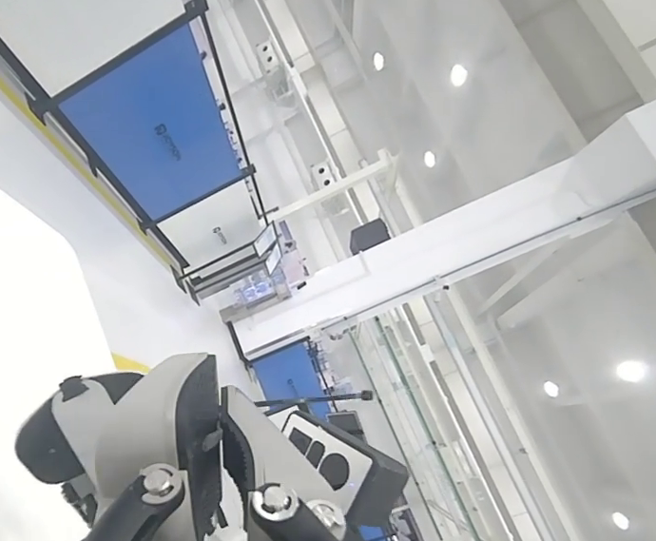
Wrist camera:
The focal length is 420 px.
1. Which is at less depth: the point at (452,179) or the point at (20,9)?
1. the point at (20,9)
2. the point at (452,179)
1
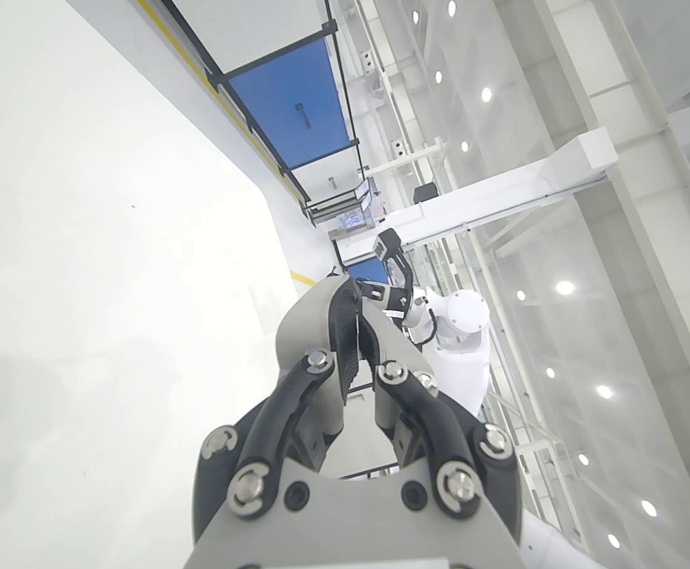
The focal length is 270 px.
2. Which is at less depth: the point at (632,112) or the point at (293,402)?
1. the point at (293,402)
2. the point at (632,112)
1
